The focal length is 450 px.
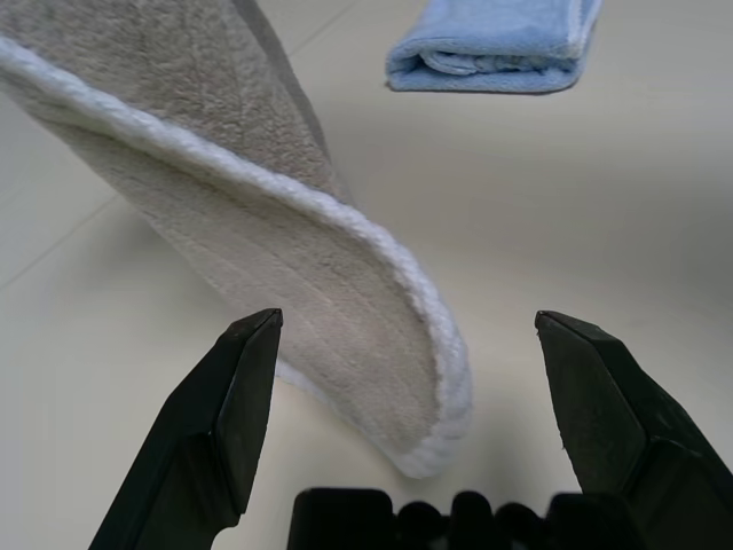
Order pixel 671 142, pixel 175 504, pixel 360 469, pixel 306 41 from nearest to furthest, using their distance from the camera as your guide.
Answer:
pixel 175 504
pixel 360 469
pixel 671 142
pixel 306 41

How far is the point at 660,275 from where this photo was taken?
236 mm

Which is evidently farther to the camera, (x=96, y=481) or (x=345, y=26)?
(x=345, y=26)

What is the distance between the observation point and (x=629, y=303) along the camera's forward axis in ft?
0.756

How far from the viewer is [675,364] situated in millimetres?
206

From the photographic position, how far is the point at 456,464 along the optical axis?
20.1 cm

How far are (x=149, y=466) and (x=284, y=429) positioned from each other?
17.0 cm

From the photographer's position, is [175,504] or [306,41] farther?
[306,41]

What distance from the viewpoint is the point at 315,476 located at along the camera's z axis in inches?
8.21

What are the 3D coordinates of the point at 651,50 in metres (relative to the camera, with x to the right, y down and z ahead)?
(0.236, -0.192, 0.369)

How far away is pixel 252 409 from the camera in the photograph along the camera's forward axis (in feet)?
0.308

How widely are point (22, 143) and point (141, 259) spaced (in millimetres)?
360

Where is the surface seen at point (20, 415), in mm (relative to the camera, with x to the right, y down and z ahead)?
(-213, 82, 277)

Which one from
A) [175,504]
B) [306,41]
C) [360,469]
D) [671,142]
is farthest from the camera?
[306,41]

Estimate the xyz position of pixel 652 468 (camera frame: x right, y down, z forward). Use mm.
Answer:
(48, 31, 76)

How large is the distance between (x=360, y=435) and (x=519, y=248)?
0.471ft

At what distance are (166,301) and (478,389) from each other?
0.216 meters

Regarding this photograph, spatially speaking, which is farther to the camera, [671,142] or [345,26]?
[345,26]

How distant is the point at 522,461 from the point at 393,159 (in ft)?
0.789

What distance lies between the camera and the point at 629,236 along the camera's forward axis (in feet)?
0.842

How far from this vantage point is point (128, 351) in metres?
0.290

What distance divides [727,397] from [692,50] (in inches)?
11.93

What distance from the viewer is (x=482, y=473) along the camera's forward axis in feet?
0.643
